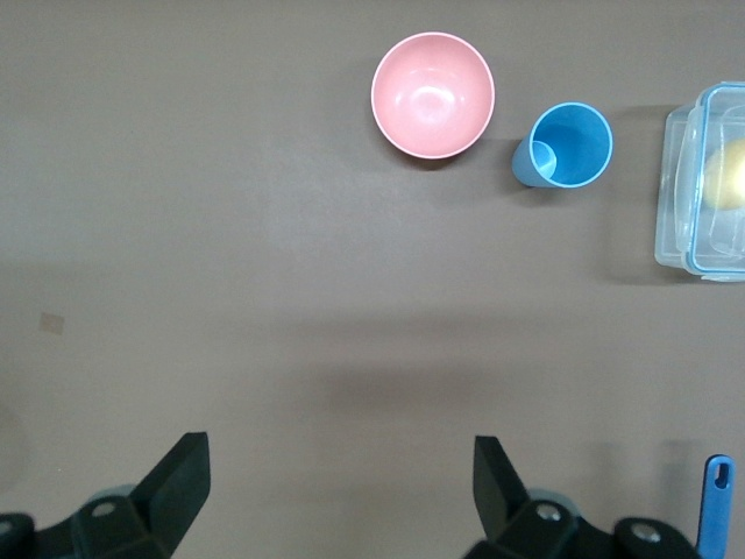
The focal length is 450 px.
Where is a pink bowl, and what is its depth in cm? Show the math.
Location: (433, 84)
Edges: (388, 139), (476, 51)
Size in pixels = sqrt((476 - 388)**2 + (139 - 51)**2) = 124 px
True size ~ 13.2 cm
Distance from the camera = focal length * true size / size in pixels = 450 * 13.2 / 124 = 47.9 cm
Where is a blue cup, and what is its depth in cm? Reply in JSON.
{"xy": [565, 151], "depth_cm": 51.5}
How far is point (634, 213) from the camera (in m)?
0.55
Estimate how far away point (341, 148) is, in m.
0.55
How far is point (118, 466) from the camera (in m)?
0.58
